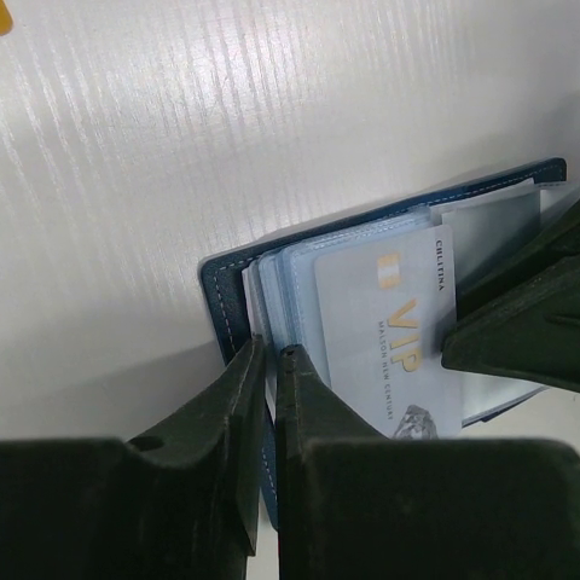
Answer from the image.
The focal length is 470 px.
Q1. In a top-bottom mirrored copy of this photo, which side shows the silver-grey credit card at x=387, y=293, left or right?
A1. right

Q2. Which direction of camera yaw, right or left, would bring the silver-grey credit card at x=387, y=293 closer to the middle of the image?
A2. right

